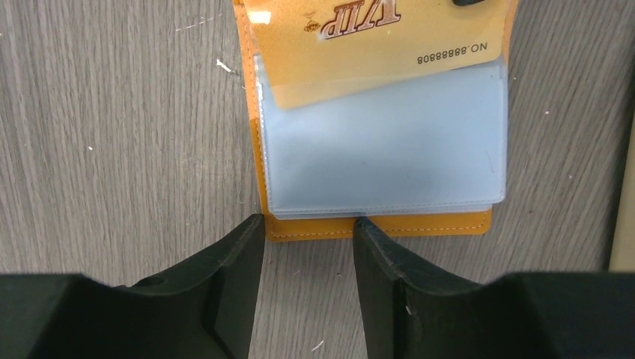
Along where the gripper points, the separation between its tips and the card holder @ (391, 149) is 9 millimeters.
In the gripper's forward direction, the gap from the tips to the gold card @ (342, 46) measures 28 millimeters.
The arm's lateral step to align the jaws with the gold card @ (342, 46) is 13 millimeters to the right.
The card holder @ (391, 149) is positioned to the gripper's right.
